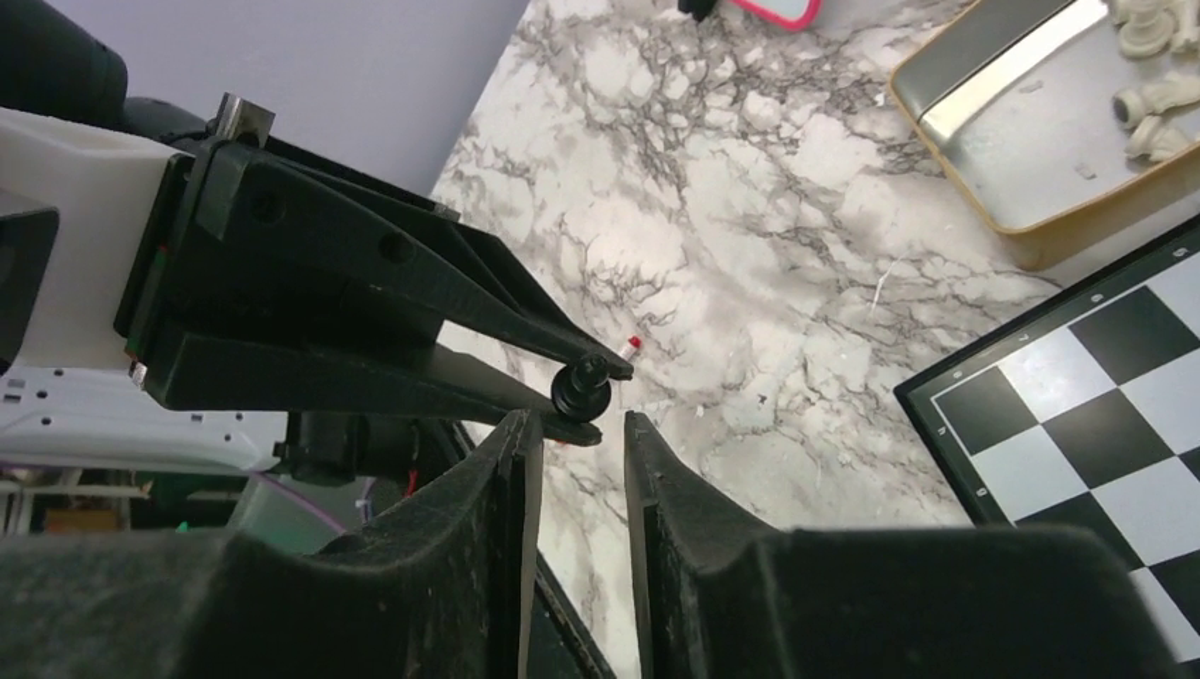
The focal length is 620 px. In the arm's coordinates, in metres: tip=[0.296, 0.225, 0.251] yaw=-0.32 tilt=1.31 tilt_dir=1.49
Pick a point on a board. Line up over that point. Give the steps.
Board: at (1056, 410)
Going straight down, the gripper lands at: (901, 494)
Offset right in the image ≈ 0.076 m
Offset up in the image ≈ 0.028 m
Image right, in the arm's axes = (cos(yaw), sin(yaw)) = (cos(-0.32), sin(-0.32)) = (0.949, -0.315)
Image up, in the arm's axes = (-sin(yaw), cos(yaw)) = (0.315, 0.949)
Move = offset right × image right + offset up × image up = 0.076 × (0.949, -0.315) + 0.028 × (0.315, 0.949) = (0.081, 0.003) m
Goal = tip + move = (0.296, 0.225) + (0.081, 0.003) = (0.377, 0.228) m
Distance to move = √(0.081² + 0.003²) = 0.081 m
Already lined up (within 0.02 m)? 0.081 ≥ 0.02, so no
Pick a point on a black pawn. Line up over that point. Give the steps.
Black pawn: at (580, 389)
Going straight down, the gripper lands at: (901, 494)
Offset right in the image ≈ -0.025 m
Offset up in the image ≈ 0.018 m
Image right, in the arm's axes = (cos(yaw), sin(yaw)) = (cos(-0.32), sin(-0.32)) = (0.949, -0.315)
Image up, in the arm's axes = (-sin(yaw), cos(yaw)) = (0.315, 0.949)
Move = offset right × image right + offset up × image up = -0.025 × (0.949, -0.315) + 0.018 × (0.315, 0.949) = (-0.018, 0.025) m
Goal = tip + move = (0.296, 0.225) + (-0.018, 0.025) = (0.278, 0.250) m
Distance to move = √((-0.018)² + 0.025²) = 0.031 m
Already lined up (within 0.02 m)? 0.031 ≥ 0.02, so no
